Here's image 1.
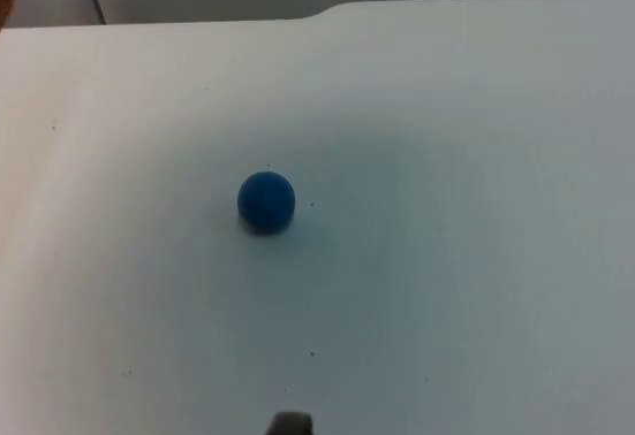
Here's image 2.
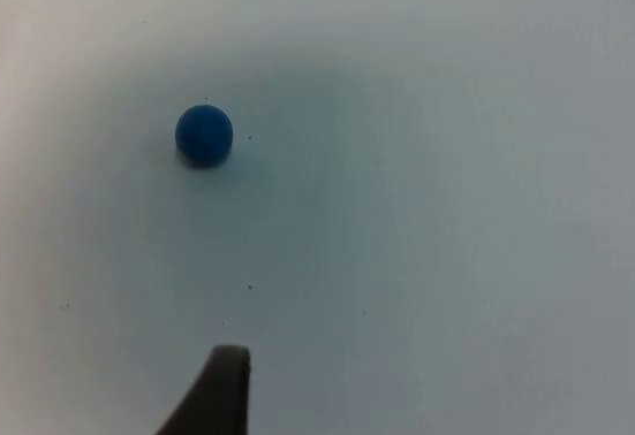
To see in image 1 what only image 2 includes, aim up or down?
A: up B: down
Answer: B
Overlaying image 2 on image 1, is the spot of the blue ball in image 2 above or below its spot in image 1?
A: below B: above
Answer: B
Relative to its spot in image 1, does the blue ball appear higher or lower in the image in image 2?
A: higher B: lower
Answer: A
